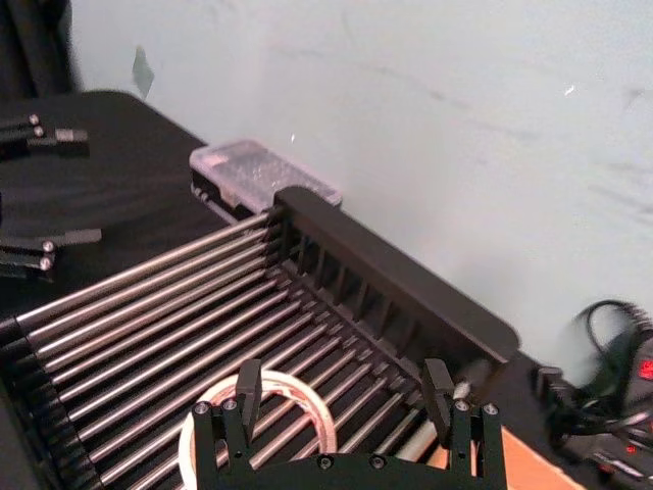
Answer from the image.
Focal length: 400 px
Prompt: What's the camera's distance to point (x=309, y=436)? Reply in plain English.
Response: The depth of point (x=309, y=436) is 0.267 m.

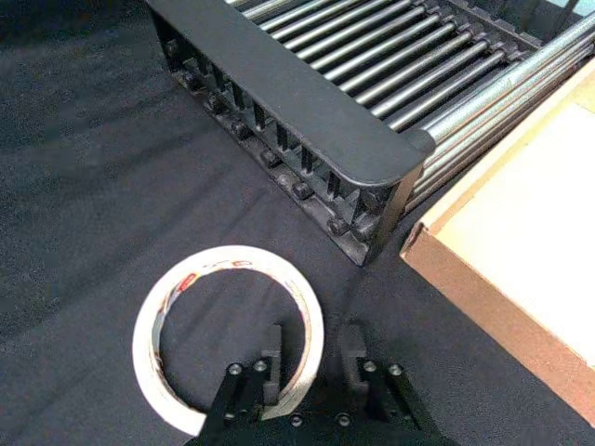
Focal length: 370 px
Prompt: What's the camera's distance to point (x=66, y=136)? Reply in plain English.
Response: The depth of point (x=66, y=136) is 0.255 m.

